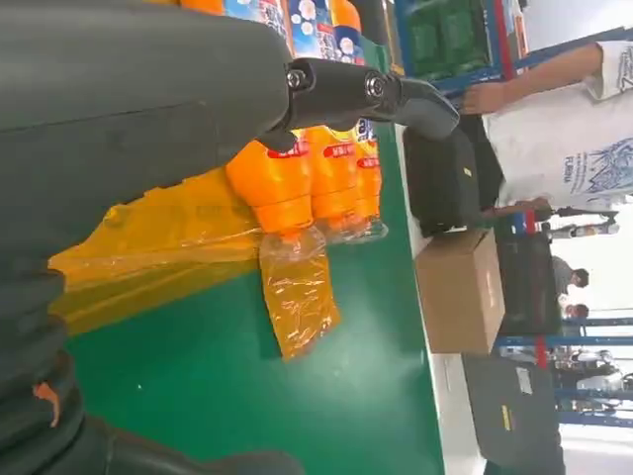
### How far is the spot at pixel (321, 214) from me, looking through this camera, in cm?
~47.0 centimetres

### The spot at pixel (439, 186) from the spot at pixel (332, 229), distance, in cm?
~43.7 centimetres

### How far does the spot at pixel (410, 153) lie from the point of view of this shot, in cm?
~85.6 centimetres

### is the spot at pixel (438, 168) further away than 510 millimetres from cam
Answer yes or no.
Yes

